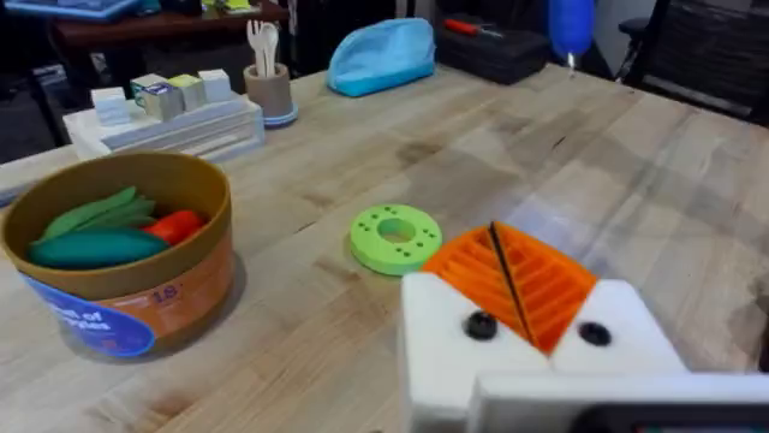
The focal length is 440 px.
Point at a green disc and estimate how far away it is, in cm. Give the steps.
Pixel: (397, 238)
Edges: (350, 239), (441, 239)
Size in pixels = 441 - 350 = 91 px
True size: about 8.6 cm
Depth = focal length * true size / size in pixels = 440 * 8.6 / 91 = 41.6 cm
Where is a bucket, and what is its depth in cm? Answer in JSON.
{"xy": [139, 306], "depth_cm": 27.2}
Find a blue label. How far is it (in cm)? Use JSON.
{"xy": [118, 336], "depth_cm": 28.6}
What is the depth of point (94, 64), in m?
2.404
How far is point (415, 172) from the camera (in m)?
0.542
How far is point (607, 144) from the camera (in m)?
0.641
